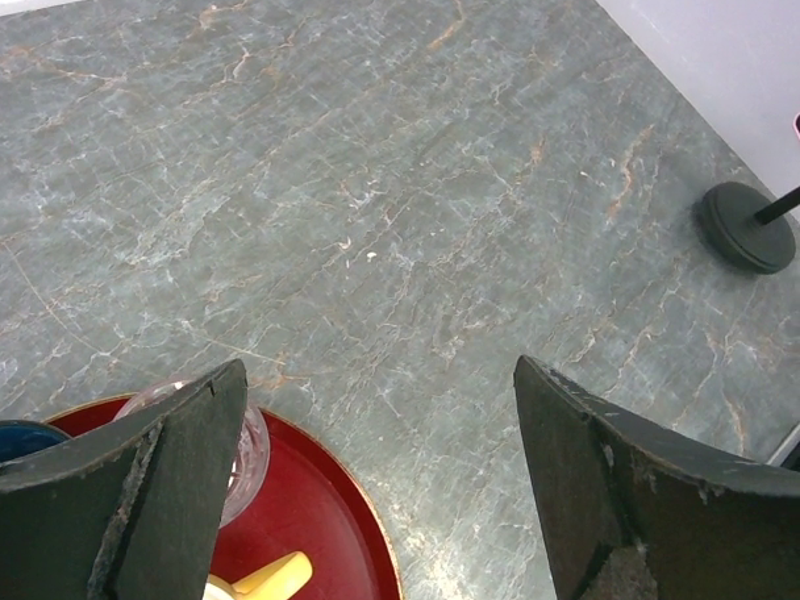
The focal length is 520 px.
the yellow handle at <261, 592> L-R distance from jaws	5.9 centimeters to the left
